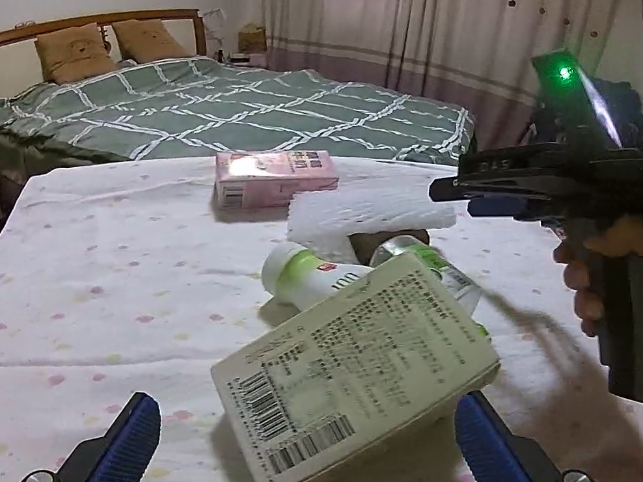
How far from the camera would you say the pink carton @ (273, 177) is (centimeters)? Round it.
Estimated at 37cm.
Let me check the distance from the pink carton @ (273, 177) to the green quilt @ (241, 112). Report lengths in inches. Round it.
Straight line: 47in.
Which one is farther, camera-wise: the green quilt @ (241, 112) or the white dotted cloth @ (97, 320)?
The green quilt is farther.
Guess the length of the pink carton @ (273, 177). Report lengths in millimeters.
I'd put the pink carton @ (273, 177) at 124mm.
